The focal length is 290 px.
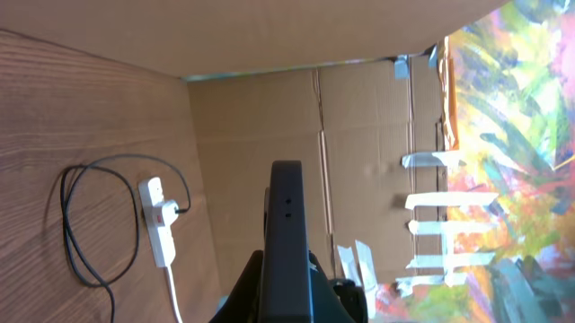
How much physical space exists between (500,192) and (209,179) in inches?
40.56

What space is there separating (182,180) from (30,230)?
1.605ft

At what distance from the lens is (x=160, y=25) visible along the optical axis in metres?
0.440

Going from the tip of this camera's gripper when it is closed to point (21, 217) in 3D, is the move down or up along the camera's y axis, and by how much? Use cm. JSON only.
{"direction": "down", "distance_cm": 3.6}

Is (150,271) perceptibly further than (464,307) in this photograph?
No

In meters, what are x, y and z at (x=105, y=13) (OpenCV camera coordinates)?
(-0.233, -0.190, 0.368)

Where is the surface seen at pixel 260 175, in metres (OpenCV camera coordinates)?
(-0.096, 0.047, 1.031)

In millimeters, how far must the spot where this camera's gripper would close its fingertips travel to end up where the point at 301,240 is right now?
18

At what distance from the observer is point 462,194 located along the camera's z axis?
1.022 meters

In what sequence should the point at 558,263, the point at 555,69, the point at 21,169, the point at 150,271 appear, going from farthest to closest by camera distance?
1. the point at 558,263
2. the point at 555,69
3. the point at 150,271
4. the point at 21,169

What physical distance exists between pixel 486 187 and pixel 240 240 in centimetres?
89.8

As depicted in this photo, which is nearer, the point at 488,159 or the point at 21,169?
the point at 21,169

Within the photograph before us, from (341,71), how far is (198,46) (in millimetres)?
520

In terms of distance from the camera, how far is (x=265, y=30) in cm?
52.7

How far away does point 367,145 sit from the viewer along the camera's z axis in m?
0.998

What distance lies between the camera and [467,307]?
110.6cm

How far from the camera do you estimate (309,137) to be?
3.280 feet

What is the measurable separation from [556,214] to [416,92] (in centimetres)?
68.5

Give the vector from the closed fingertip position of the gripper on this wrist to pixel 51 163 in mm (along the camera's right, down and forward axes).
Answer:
(-339, -31, 320)

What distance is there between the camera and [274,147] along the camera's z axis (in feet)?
3.317

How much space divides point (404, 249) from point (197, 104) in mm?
904

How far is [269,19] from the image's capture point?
47.2 centimetres

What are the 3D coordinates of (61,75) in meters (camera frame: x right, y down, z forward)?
(-0.354, -0.135, 0.451)

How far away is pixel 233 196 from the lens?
104.9 cm

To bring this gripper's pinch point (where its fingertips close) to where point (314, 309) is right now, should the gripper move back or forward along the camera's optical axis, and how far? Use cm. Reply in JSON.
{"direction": "back", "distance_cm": 3.6}

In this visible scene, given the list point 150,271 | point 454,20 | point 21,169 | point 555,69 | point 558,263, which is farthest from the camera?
point 558,263

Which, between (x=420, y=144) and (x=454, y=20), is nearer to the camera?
(x=454, y=20)
